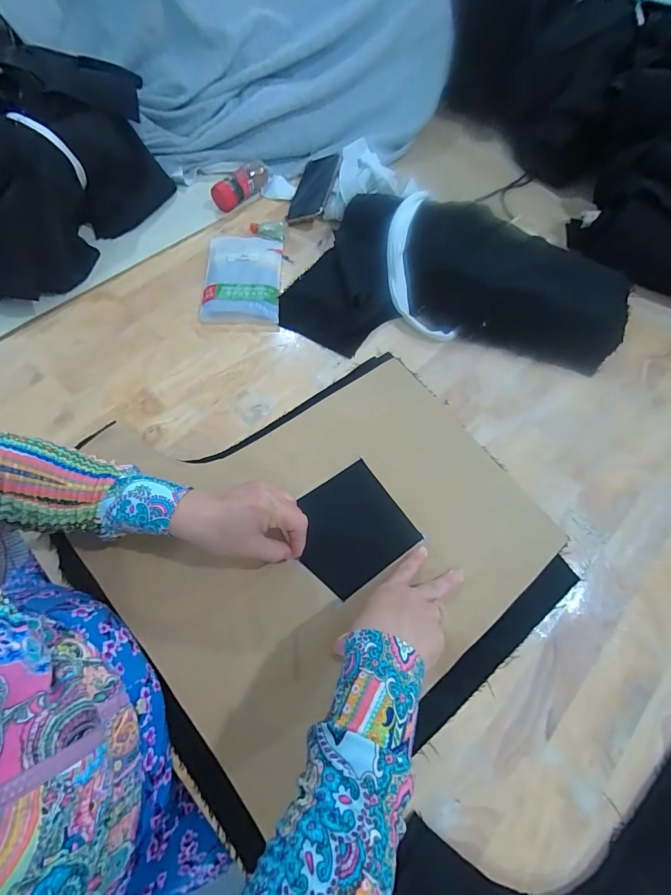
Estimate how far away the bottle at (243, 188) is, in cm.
64.9
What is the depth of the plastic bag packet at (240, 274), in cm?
56.4
